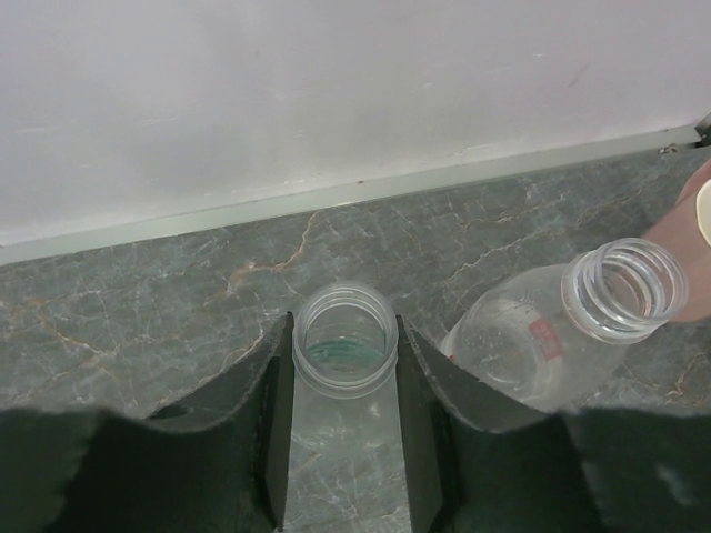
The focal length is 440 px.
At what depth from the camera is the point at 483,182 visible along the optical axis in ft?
1.38

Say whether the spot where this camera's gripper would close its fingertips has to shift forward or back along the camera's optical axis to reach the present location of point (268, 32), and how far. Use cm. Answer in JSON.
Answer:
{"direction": "forward", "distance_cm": 12.2}

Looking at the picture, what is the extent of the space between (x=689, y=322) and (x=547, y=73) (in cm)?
24.3

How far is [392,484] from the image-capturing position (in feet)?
1.01

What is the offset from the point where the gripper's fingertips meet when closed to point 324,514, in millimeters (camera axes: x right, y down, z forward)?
(-18, 151, 149)

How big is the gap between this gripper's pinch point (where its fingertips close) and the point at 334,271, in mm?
227

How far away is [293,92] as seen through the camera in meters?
0.32

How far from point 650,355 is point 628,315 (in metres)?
0.28

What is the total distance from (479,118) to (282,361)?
348 mm

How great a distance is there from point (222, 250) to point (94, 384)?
0.14 meters

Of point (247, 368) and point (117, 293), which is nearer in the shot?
point (247, 368)

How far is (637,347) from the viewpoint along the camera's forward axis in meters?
0.36

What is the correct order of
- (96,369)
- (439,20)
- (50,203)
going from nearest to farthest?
(439,20) < (96,369) < (50,203)

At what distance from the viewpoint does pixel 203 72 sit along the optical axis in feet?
0.93

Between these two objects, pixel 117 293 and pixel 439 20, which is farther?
pixel 117 293

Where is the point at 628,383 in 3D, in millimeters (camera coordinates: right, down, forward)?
(219, 93, 343)

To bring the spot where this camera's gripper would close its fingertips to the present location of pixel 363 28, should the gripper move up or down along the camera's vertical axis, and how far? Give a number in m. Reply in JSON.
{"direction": "up", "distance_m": 0.178}

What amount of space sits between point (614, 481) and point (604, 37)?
0.41 metres

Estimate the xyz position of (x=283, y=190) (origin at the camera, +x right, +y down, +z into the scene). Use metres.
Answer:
(-0.065, -0.072, 0.407)

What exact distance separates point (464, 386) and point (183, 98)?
0.29 metres

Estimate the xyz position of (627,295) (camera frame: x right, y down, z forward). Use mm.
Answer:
(88, 9, 139)

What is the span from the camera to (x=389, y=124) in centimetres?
37.1

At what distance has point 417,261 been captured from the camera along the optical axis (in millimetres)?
381

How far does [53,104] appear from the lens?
11.00 inches

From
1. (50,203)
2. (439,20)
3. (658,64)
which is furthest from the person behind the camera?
(658,64)

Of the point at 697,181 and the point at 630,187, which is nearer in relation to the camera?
the point at 697,181

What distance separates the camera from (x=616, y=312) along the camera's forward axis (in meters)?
0.14
